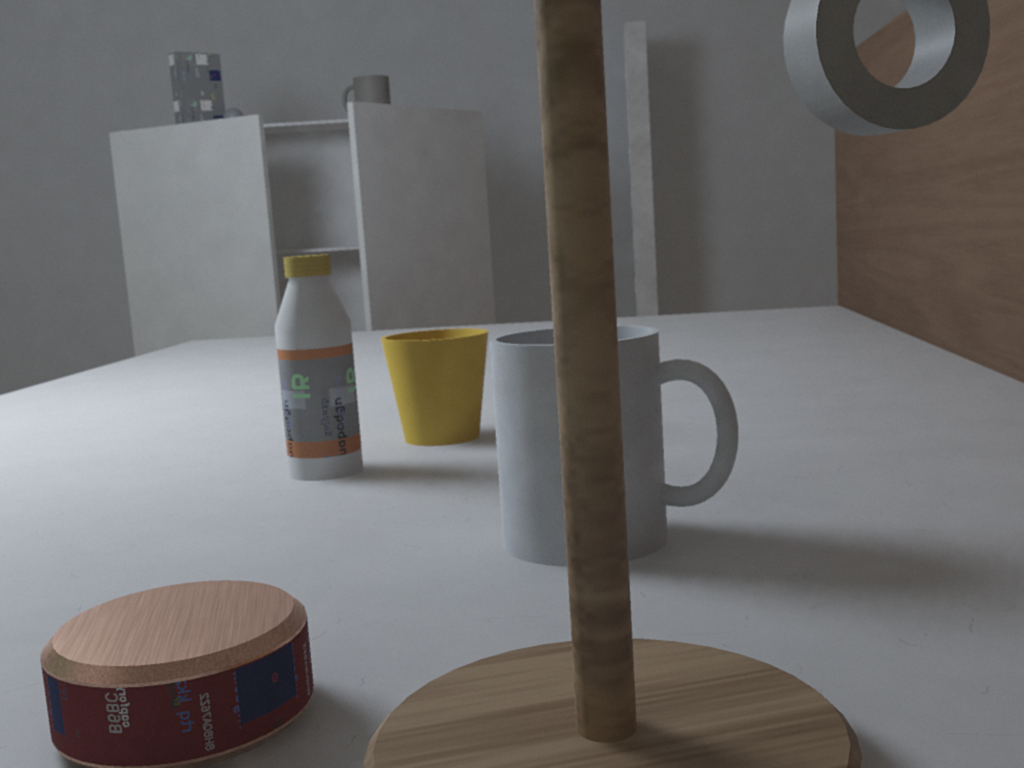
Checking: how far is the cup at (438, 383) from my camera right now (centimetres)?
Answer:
about 77.5 centimeters
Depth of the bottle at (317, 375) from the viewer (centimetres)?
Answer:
about 69.2 centimeters
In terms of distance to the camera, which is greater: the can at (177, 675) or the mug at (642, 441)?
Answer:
the mug
